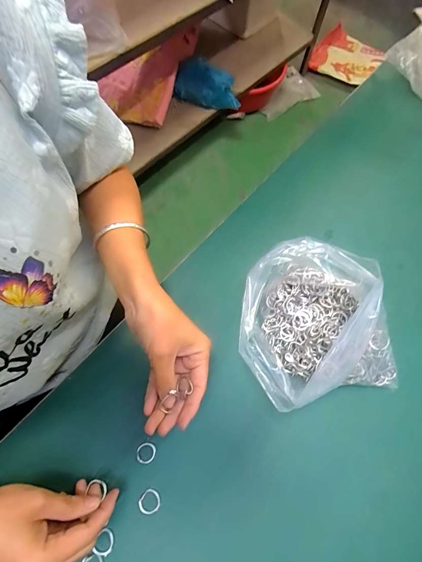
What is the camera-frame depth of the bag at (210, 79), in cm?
118.6
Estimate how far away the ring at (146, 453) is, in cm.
31.5
